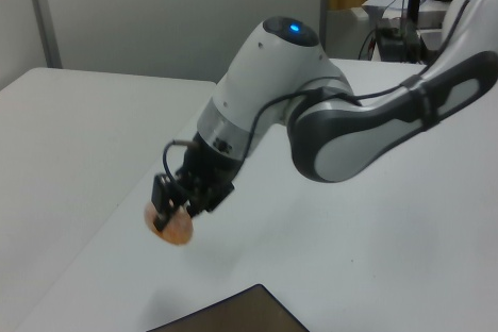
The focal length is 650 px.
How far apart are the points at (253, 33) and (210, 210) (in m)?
0.294
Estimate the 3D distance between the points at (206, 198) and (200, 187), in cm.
2.5
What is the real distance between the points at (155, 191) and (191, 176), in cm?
5.5
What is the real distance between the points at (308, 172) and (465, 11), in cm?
26.1
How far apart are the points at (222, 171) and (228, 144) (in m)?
0.052
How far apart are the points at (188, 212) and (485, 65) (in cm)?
45.6
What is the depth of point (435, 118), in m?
0.768
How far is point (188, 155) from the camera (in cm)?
89.3
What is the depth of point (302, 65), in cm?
77.7
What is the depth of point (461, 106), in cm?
77.0
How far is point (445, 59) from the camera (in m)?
0.748
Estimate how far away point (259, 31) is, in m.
0.778
